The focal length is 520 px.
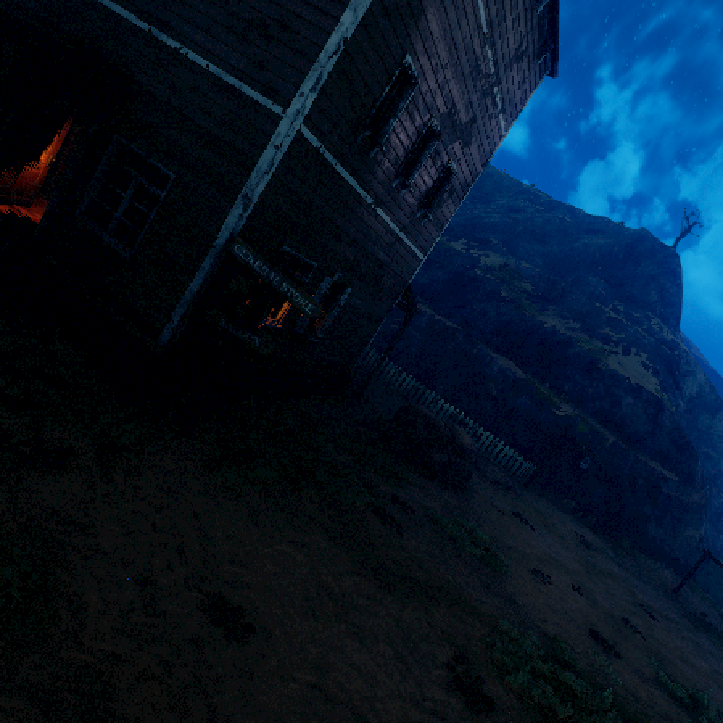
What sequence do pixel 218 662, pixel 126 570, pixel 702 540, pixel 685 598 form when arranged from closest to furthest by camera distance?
pixel 218 662
pixel 126 570
pixel 685 598
pixel 702 540

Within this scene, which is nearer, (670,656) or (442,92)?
(442,92)

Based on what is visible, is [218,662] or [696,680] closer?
[218,662]

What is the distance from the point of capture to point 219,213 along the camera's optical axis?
834 centimetres

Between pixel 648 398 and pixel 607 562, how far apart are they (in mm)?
12889

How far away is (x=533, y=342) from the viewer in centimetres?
2949

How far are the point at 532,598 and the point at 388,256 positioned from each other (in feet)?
28.8

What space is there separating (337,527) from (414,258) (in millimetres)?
8765

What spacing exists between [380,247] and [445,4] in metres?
4.87

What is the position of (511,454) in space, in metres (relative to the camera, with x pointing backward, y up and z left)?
(-20.41, -3.87, -6.18)

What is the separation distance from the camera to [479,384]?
24.2m

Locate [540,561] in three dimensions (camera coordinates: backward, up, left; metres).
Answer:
(-12.99, -5.34, -4.79)

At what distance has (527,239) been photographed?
150 feet

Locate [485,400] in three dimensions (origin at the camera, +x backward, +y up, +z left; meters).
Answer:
(-23.64, -1.88, -5.87)

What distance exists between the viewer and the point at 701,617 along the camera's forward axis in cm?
1845

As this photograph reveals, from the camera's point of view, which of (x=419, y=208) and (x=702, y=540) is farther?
(x=702, y=540)

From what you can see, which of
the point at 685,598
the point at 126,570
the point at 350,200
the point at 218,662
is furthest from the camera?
the point at 685,598

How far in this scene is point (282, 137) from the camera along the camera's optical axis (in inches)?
315

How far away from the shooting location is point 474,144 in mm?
13499

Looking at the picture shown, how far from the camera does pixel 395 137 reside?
10.4 meters

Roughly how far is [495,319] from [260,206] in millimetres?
23856

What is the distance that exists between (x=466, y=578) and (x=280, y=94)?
8.87 meters

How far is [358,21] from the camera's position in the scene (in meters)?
7.84
